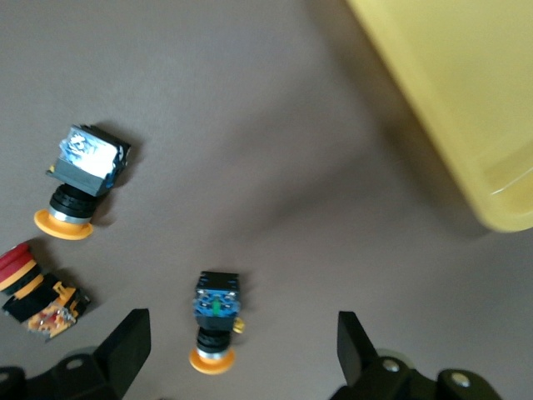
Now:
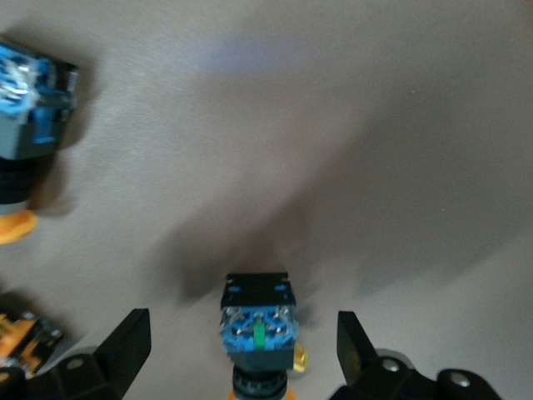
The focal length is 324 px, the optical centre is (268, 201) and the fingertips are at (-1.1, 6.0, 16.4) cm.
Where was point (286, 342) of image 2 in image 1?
[232, 314]
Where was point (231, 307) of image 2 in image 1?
[202, 289]
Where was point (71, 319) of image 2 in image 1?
[97, 291]
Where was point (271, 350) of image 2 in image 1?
[222, 317]
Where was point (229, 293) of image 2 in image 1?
[201, 281]
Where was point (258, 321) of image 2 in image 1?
[216, 299]
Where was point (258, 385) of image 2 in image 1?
[212, 339]
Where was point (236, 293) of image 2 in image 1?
[205, 282]
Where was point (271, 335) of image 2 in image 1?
[223, 308]
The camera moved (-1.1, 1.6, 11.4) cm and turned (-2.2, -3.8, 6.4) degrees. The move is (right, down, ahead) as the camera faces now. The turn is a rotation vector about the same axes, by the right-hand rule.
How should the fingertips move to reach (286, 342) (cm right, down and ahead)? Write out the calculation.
Same point in image 1: (232, 314)
Lens distortion: small
Corrected for the turn = (232, 314) rotated by (2.2, 3.8, -6.4) degrees = (266, 302)
Shift in y = 302 - 342 = -40 px
Pixels from centre = 302 - 201 = 101 px
Depth = (focal length × move down - pixels from centre × move ahead) / shift = (324 × 1.6 - 101 × 11.4) / (-40) = (518.4 - 1151.4) / (-40) = -633 / (-40) = 15.8 cm
Right of the camera = (x - centre x) × depth / focal length = (286 - 268) × 15.8 / 324 = 0.9 cm
Down from the camera = (y - centre y) × depth / focal length = (342 - 201) × 15.8 / 324 = 6.9 cm
Offset = (right, down, depth) - fingertips = (0.9, 6.9, 15.8) - (-1.1, 6.0, 16.4) = (2.0, 0.9, -0.6) cm
If I closed now, would that point be between the fingertips? yes
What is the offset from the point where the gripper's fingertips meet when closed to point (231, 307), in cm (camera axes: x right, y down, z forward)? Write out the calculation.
Same point in image 1: (202, 289)
Lens distortion: small
Corrected for the turn = (202, 289) rotated by (2.2, 3.8, -6.4) degrees = (234, 280)
Shift in y = 280 - 307 = -27 px
Pixels from centre = 280 - 201 = 79 px
Depth = (focal length × move down - pixels from centre × move ahead) / shift = (324 × 1.6 - 79 × 11.4) / (-27) = (518.4 - 900.6) / (-27) = -382.2 / (-27) = 14.2 cm
Right of the camera = (x - centre x) × depth / focal length = (231 - 268) × 14.2 / 324 = -1.6 cm
Down from the camera = (y - centre y) × depth / focal length = (307 - 201) × 14.2 / 324 = 4.6 cm
Offset = (right, down, depth) - fingertips = (-1.6, 4.6, 14.2) - (-1.1, 6.0, 16.4) = (-0.5, -1.4, -2.2) cm
If I closed now, would that point be between the fingertips? maybe
